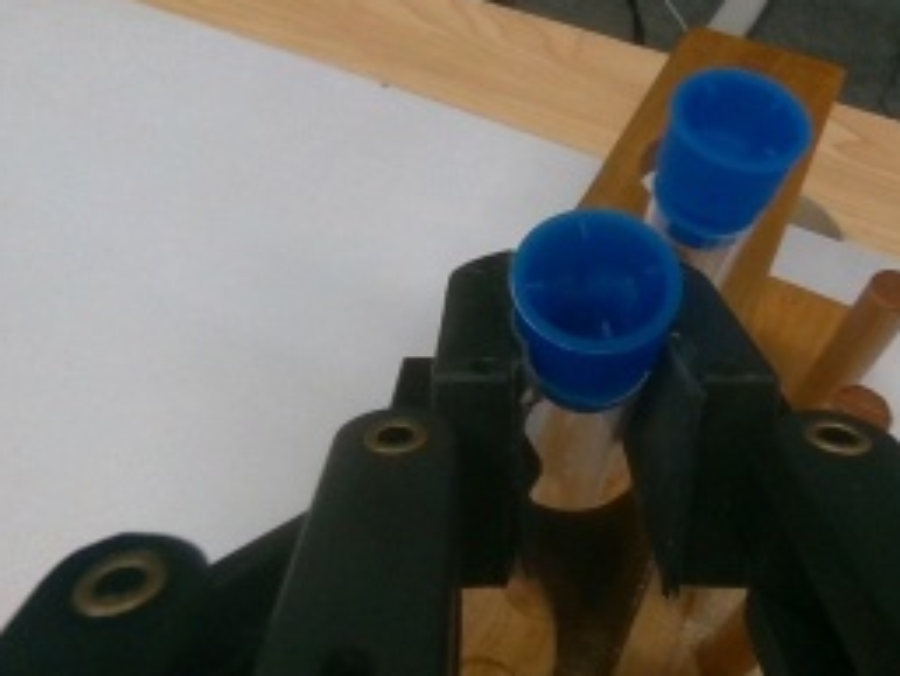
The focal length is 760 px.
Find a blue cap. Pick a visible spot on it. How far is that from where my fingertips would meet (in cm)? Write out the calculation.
Where the fingertips would meet: at (556, 324), depth ≈ 11.2 cm
Blue cap: at (737, 138), depth ≈ 9.0 cm
Forward = object depth - fingertip depth = 9.0 - 11.2 = -2.2 cm
Right of the fingertips ≈ 2.0 cm
Down from the fingertips ≈ -2.3 cm
Straight-line distance = sqrt(forward^2 + right^2 + down^2) = sqrt((-2.2)^2 + 2.0^2 + (-2.3)^2) = 3.8 cm
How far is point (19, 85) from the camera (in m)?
0.297
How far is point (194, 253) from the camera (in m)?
0.242
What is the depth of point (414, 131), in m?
0.278
